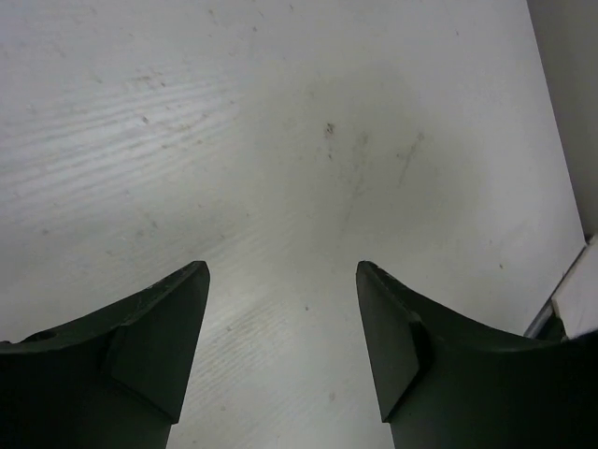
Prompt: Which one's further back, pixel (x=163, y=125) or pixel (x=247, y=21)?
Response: Pixel (x=247, y=21).

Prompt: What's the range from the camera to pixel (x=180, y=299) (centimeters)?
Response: Approximately 11.7 cm.

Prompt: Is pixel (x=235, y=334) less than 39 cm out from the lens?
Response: Yes.

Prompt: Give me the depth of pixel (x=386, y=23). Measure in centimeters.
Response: Approximately 28.0 cm.

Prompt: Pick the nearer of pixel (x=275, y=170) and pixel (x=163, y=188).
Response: Pixel (x=163, y=188).

